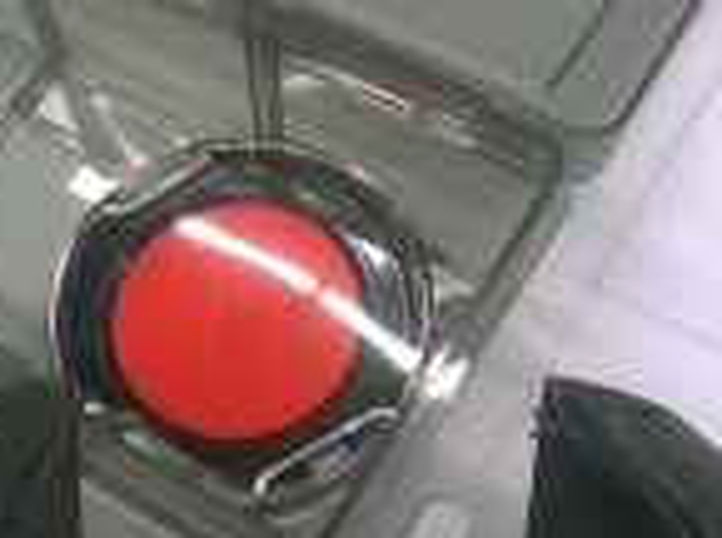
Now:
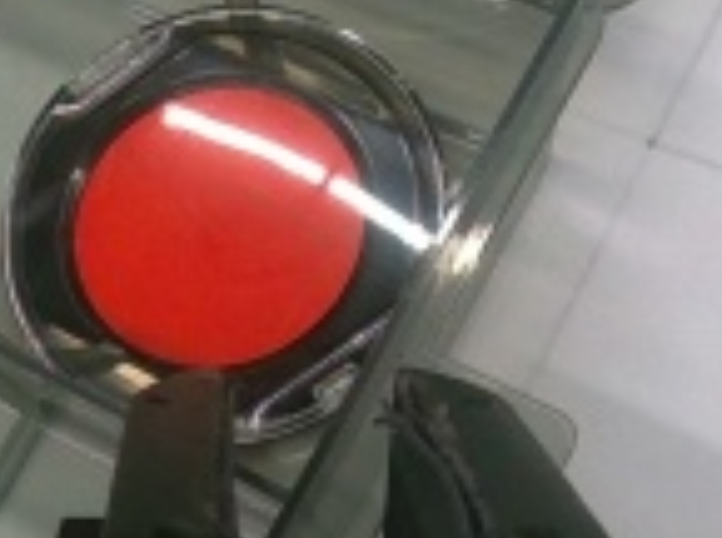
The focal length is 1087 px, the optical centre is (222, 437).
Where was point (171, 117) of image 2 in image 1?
[203, 224]
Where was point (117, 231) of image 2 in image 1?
[150, 316]
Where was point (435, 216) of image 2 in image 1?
[419, 331]
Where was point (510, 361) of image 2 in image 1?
[475, 454]
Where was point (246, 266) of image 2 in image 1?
[259, 357]
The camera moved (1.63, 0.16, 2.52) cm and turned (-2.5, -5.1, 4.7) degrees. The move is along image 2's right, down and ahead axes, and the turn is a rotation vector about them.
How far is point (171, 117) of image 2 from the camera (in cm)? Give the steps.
Same point in image 1: (203, 224)
Lens distortion: small
Corrected for the turn = (203, 224) rotated by (2.5, 5.1, -4.7) degrees = (280, 172)
Shift in x = 280 - 171 = 109 px
Pixels from centre = 280 - 222 = 58 px
Depth = (focal length * move right - pixels from centre * move ahead) / shift = (1087 * 1.63 - 58 * 2.52) / 109 = (1771.81 - 146.16) / 109 = 1625.65 / 109 = 14.9 cm
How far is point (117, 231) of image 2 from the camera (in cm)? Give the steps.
Same point in image 1: (150, 316)
Lens distortion: small
Corrected for the turn = (150, 316) rotated by (2.5, 5.1, -4.7) degrees = (235, 270)
Shift in x = 235 - 117 = 118 px
Pixels from centre = 235 - 222 = 13 px
Depth = (focal length * move right - pixels from centre * move ahead) / shift = (1087 * 1.63 - 13 * 2.52) / 118 = (1771.81 - 32.76) / 118 = 1739.05 / 118 = 14.7 cm
